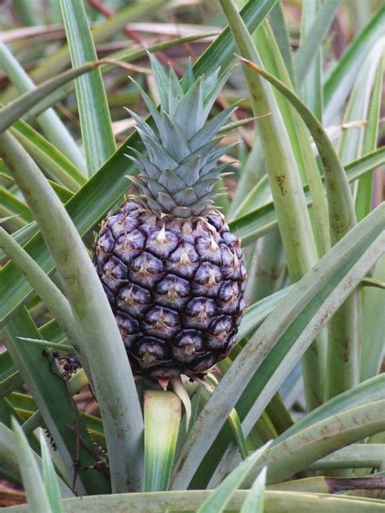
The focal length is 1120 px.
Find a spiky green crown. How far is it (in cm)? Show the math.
Location: (179, 143)
Edges: (175, 216), (189, 62)
Apparent size = sqrt((189 - 175)**2 + (216 - 62)**2) = 155 px
Real size ~ 11.8 cm
Distance = focal length * real size / apparent size = 1120 * 11.8 / 155 = 85.3 cm
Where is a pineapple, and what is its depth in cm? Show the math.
Location: (175, 240)
Edges: (170, 377), (189, 65)
Apparent size = sqrt((189 - 170)**2 + (377 - 65)**2) = 313 px
Real size ~ 23.6 cm
Distance = focal length * real size / apparent size = 1120 * 23.6 / 313 = 84.4 cm
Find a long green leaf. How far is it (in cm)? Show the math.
Location: (337, 227)
Edges: (274, 76), (352, 385)
Apparent size = sqrt((352 - 274)**2 + (385 - 76)**2) = 319 px
Real size ~ 26.7 cm
Distance = focal length * real size / apparent size = 1120 * 26.7 / 319 = 93.7 cm
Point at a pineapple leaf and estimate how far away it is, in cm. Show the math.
Location: (160, 80)
Edges: (153, 53), (168, 110)
Apparent size = sqrt((168 - 153)**2 + (110 - 53)**2) = 59 px
Real size ~ 4.5 cm
Distance = focal length * real size / apparent size = 1120 * 4.5 / 59 = 85.4 cm
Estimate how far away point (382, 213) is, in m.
0.82
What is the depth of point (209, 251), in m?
0.84
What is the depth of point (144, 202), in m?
0.87
